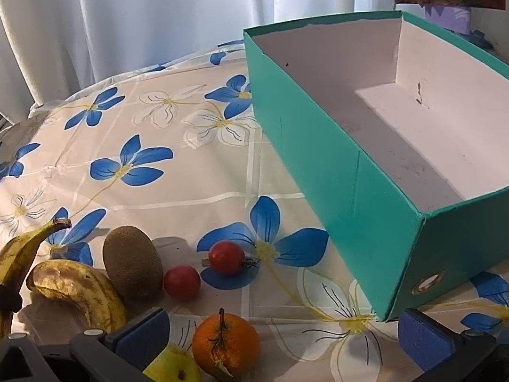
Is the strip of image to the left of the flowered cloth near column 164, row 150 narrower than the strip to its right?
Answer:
Yes.
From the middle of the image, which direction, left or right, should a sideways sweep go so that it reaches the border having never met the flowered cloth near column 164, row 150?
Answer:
Right.
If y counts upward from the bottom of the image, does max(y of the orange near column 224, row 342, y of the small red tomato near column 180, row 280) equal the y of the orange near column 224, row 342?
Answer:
No.
